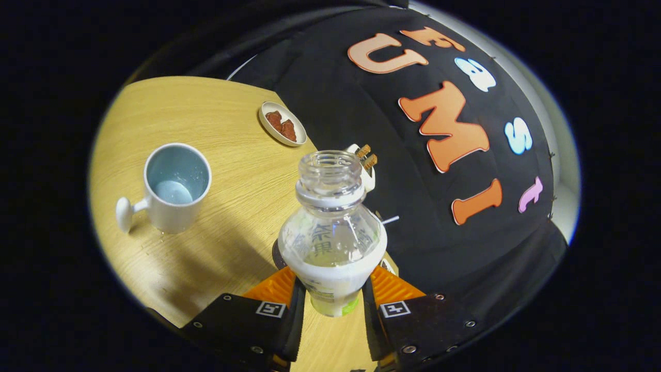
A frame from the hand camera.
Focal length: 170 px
| range to the wooden table located at (206, 119) (cm) | 28.8 |
| lens-to-small white dish located at (282, 123) distance (cm) | 54.7 |
| the surface at (248, 157) camera depth (cm) | 36.4 |
| distance from camera to the surface at (268, 305) (cm) | 6.6 |
